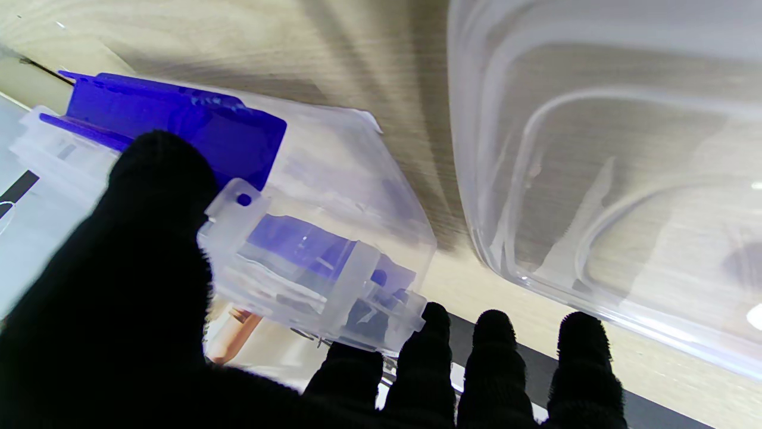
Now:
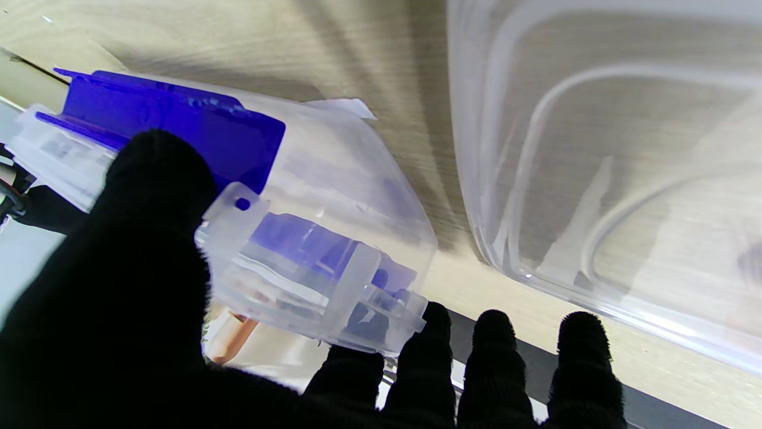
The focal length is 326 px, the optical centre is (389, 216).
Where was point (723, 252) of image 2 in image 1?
[709, 258]
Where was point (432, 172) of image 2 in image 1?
[433, 177]
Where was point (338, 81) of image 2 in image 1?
[345, 91]
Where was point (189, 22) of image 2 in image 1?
[202, 32]
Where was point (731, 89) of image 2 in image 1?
[709, 107]
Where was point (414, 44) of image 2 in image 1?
[417, 60]
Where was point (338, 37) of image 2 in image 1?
[346, 50]
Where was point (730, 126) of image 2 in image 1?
[709, 140]
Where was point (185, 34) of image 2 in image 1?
[197, 43]
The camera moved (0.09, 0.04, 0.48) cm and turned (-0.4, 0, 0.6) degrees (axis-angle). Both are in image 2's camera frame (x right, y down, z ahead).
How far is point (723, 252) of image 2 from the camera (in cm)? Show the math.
Same point in image 1: (709, 258)
Lens distortion: small
Without the rotation = (709, 258) rotated by (0.4, 0, -0.6) degrees = (709, 252)
Shift in x = 709 - 723 = -14 px
Pixels from centre = 709 - 389 = 320 px
Depth = (focal length * move right - pixels from centre * move ahead) / shift = (326 * 0.09 - 320 * 0.48) / (-14) = (29.34 - 153.6) / (-14) = -124.26 / (-14) = 8.9 cm
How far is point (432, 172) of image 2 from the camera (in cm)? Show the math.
Same point in image 1: (433, 177)
Lens distortion: small
Without the rotation = (433, 177) rotated by (0.4, 0, -0.6) degrees = (433, 174)
Shift in y = 174 - 172 = 2 px, too small to triangulate
Estimated depth: about 12.4 cm
